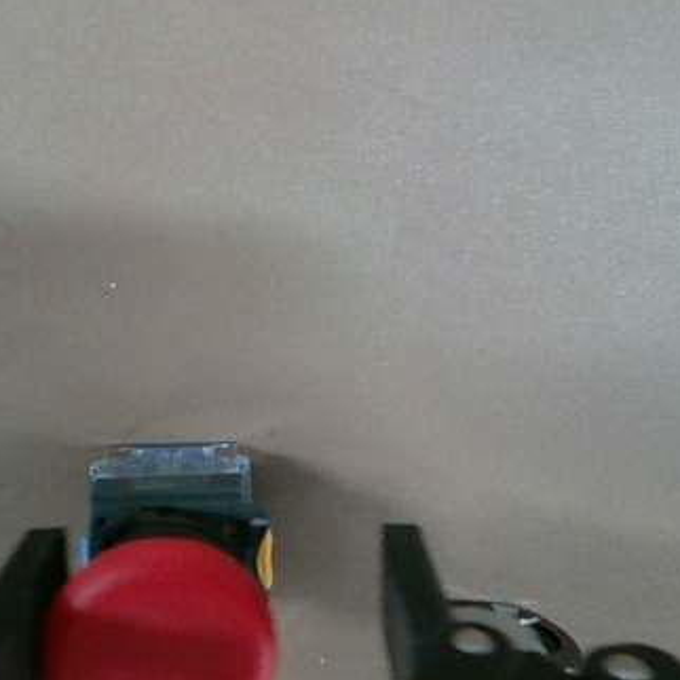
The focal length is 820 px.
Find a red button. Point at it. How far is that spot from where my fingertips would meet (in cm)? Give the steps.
Where the fingertips would meet: at (225, 565), depth ≈ 16.4 cm
Red button: at (159, 632), depth ≈ 13.9 cm
Forward = object depth − fingertip depth = 13.9 − 16.4 = -2.5 cm
Right of the fingertips ≈ -1.0 cm
Down from the fingertips ≈ 0.2 cm
Total distance = √(forward² + right² + down²) = √((-2.5)² + (-1.0)² + 0.2²) = 2.7 cm
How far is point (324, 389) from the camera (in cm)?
20.1
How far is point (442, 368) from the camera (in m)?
0.200
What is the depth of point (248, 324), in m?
0.199
